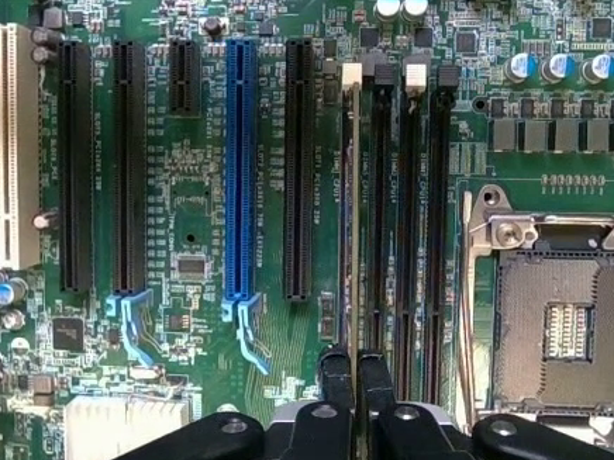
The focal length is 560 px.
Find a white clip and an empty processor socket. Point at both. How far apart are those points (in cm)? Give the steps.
White clip: pixel (351, 73), depth ≈ 17.8 cm
Empty processor socket: pixel (571, 331), depth ≈ 19.4 cm
Gap across the image ≈ 11.7 cm
Depth gap = 19.4 - 17.8 = 1.6 cm
Distance = √(gap across the image² + depth gap²) = √(11.7² + 1.6²) = 11.8 cm
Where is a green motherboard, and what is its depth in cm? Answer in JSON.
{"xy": [190, 213], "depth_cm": 20.3}
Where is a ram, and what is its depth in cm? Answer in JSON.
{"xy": [351, 225], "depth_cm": 19.4}
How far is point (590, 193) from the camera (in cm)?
19.2
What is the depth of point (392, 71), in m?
0.178
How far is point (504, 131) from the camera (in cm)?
19.0
